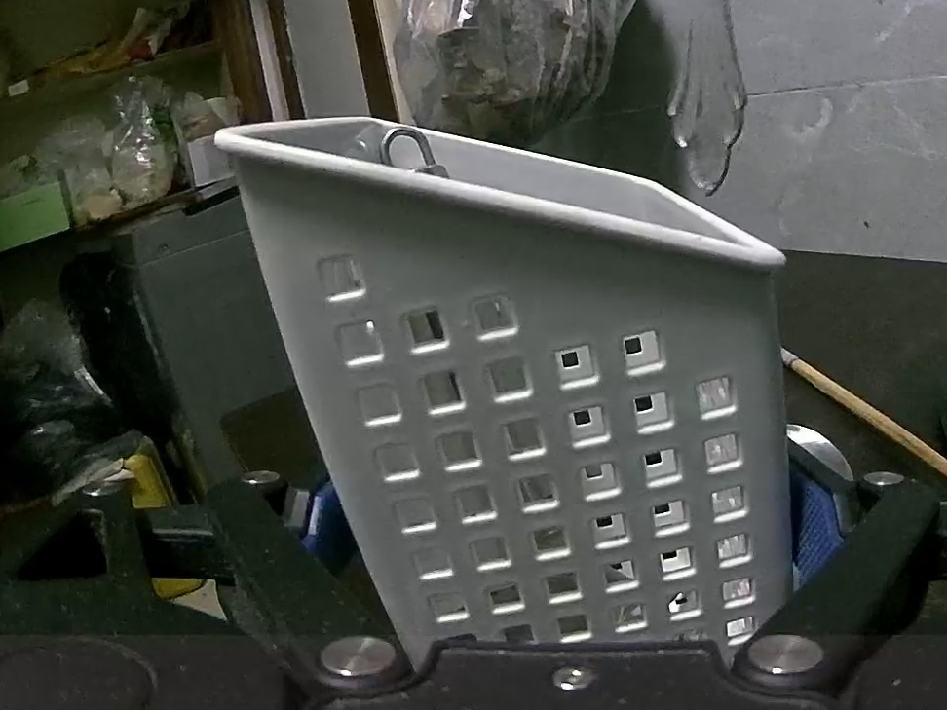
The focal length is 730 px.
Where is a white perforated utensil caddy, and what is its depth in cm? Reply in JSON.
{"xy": [535, 356], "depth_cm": 10.1}
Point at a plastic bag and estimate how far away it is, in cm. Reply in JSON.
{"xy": [518, 5], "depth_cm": 56.4}
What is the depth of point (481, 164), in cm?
20.7
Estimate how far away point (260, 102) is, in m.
1.807
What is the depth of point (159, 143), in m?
1.729
